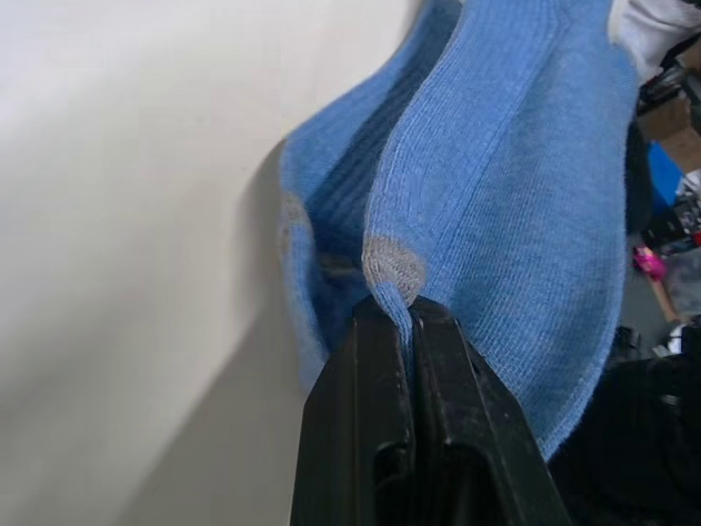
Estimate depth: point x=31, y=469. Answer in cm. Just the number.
7.9
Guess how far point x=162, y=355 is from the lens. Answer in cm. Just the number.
9.6
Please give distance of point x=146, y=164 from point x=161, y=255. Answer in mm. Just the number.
24
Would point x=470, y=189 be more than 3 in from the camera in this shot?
yes
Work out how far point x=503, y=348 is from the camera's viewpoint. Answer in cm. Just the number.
9.8
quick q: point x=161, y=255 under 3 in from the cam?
no
